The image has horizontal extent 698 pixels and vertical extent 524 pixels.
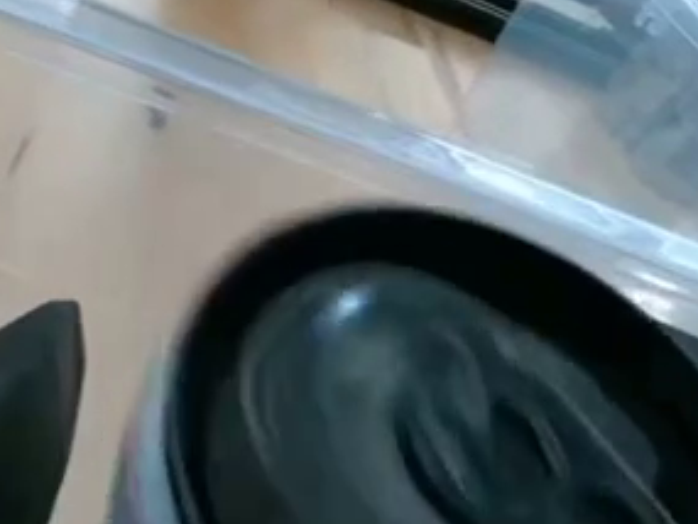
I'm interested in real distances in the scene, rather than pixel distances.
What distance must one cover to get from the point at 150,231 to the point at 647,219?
0.22 meters

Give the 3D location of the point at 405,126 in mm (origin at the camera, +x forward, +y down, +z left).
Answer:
(447, -76, -30)

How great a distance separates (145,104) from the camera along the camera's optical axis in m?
0.34

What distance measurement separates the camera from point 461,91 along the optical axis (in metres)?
0.52

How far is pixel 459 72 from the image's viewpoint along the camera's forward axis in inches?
21.33

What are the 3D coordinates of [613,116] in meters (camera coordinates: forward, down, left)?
(0.362, -0.065, -0.115)

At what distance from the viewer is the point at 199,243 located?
30.1 cm

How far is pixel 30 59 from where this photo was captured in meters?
0.33

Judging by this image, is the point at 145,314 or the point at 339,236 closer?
the point at 339,236

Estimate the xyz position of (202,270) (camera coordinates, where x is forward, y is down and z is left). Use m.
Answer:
(0.290, 0.003, 0.055)

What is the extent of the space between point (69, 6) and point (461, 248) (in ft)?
1.06

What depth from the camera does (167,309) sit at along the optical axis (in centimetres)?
27.0

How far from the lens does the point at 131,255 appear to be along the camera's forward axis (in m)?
0.28

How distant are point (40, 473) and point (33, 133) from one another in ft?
0.78

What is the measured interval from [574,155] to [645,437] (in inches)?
12.58

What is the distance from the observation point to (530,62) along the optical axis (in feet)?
1.38

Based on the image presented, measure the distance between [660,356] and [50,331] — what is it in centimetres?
7.2

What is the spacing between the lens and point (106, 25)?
1.223 ft

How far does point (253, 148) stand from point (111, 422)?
16.8 cm
